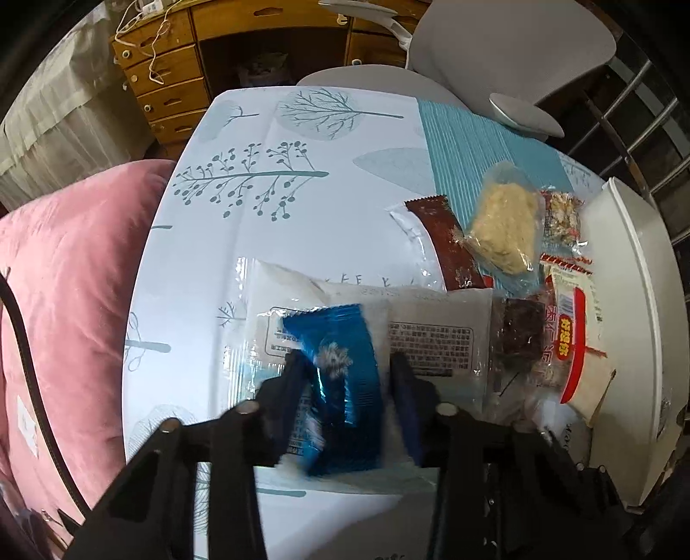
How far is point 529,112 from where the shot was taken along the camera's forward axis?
0.240 meters

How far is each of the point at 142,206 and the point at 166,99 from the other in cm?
77.1

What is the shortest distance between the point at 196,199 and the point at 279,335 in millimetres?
138

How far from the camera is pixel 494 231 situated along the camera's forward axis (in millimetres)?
159

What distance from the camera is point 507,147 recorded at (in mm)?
237

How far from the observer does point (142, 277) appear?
158 millimetres

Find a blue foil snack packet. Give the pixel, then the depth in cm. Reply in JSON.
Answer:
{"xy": [340, 340], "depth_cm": 11.3}

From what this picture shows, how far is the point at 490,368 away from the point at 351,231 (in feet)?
0.443

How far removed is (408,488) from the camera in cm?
10.8

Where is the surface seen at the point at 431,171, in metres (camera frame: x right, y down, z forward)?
(0.077, -0.106, 0.207)

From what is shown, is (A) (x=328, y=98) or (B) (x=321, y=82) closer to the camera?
(A) (x=328, y=98)

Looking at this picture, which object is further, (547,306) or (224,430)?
(547,306)

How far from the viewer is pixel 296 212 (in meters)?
0.183

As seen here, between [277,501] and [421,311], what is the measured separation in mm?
148

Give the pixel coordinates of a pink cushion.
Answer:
(64, 301)

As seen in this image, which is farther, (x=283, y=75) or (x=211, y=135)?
(x=283, y=75)

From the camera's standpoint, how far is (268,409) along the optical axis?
79 mm

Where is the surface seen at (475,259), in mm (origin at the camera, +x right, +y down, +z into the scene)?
(93, -23, 170)

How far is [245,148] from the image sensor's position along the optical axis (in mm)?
198
